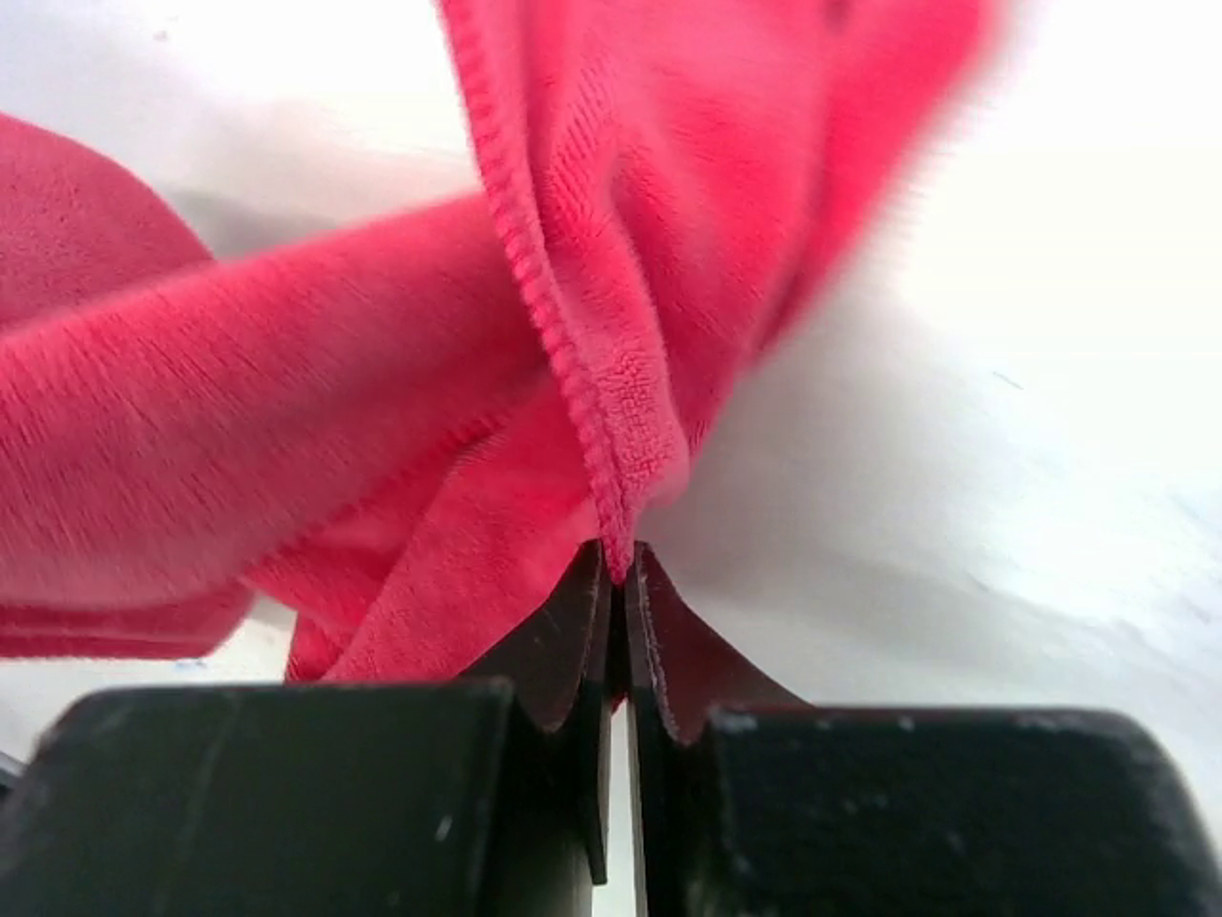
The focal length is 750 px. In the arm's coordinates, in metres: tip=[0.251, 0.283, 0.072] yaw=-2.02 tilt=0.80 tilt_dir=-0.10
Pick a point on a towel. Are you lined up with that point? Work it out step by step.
Towel: pixel (375, 425)
Going straight down, the gripper lands at: (690, 510)
Error right in the picture ≈ -0.056 m
Error up in the picture ≈ 0.025 m
Picture right, in the arm's axes = (cos(yaw), sin(yaw)) = (cos(-2.02), sin(-2.02)) = (-0.434, -0.901)
Picture up, in the arm's axes = (-sin(yaw), cos(yaw)) = (0.901, -0.434)
Move = error right * picture right + error up * picture up = -0.056 * (-0.434, -0.901) + 0.025 * (0.901, -0.434) = (0.047, 0.040) m
Goal = tip + move = (0.251, 0.283) + (0.047, 0.040) = (0.298, 0.323) m
Distance to move = sqrt(0.047^2 + 0.040^2) = 0.062 m
Lined up (within 0.02 m)? 0.062 >= 0.02, so no
